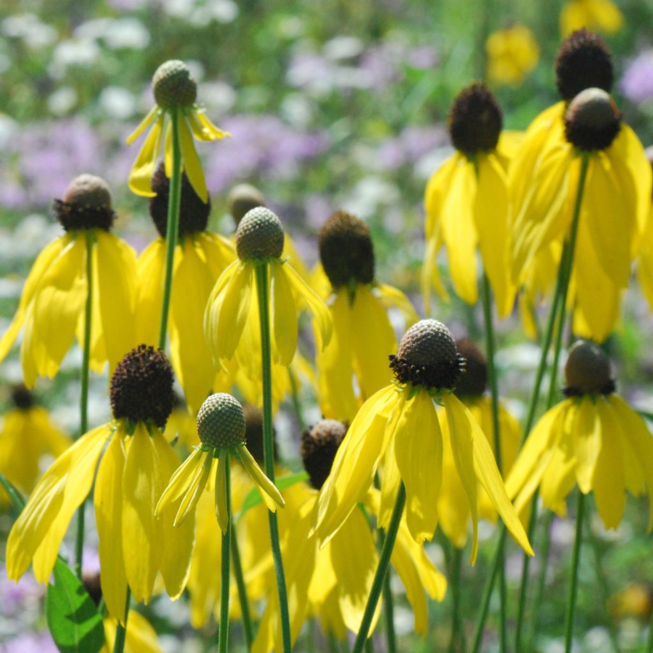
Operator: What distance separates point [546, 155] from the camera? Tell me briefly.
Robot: The distance from the camera to point [546, 155] is 47.0cm.
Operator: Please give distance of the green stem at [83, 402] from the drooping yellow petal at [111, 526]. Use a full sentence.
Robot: The distance of the green stem at [83, 402] from the drooping yellow petal at [111, 526] is about 5.2cm.
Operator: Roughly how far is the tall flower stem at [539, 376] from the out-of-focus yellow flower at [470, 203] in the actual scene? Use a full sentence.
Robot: The estimated distance from the out-of-focus yellow flower at [470, 203] to the tall flower stem at [539, 376] is 7.7cm.
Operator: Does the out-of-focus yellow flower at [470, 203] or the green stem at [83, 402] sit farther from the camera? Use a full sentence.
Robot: Out of the out-of-focus yellow flower at [470, 203] and the green stem at [83, 402], the one further from the camera is the out-of-focus yellow flower.
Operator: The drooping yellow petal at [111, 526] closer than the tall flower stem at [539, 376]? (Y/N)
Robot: Y
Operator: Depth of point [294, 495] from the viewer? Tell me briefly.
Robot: The camera is separated from point [294, 495] by 47.7cm.
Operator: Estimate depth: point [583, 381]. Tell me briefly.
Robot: Along the camera's viewing axis, point [583, 381] is 44.0cm out.
